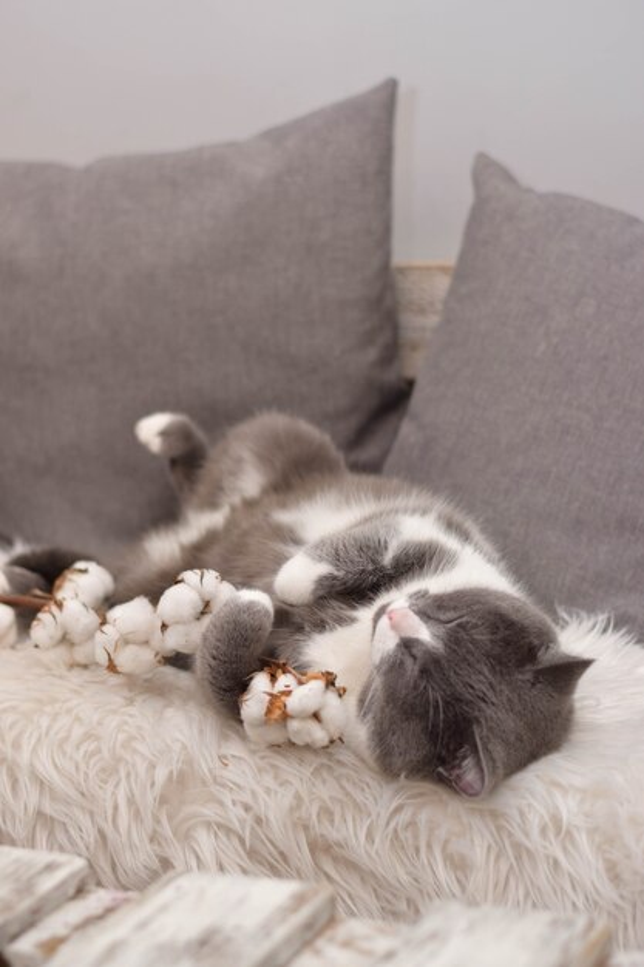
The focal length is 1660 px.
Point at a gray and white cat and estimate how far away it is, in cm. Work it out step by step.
Location: (357, 600)
Edges: (139, 437), (561, 739)
Span in the image = sqrt((561 - 139)^2 + (739 - 437)^2) = 519 px
Real span ≈ 30.0 cm
Distance from the camera = focal length * real span / span in the image = 1660 * 30.0 / 519 = 96.0 cm
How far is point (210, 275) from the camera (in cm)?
120.1
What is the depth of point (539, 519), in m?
1.060
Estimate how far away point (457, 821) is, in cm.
83.0
